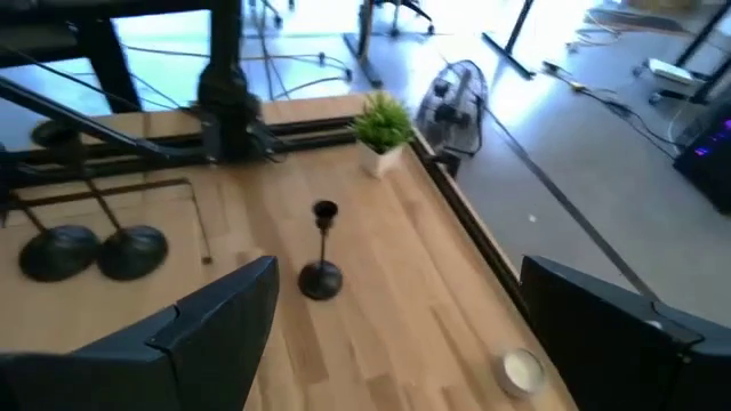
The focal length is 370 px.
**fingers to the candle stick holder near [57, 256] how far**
approximately 427 mm

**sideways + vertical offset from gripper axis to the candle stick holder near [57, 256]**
334 mm to the left, 125 mm down

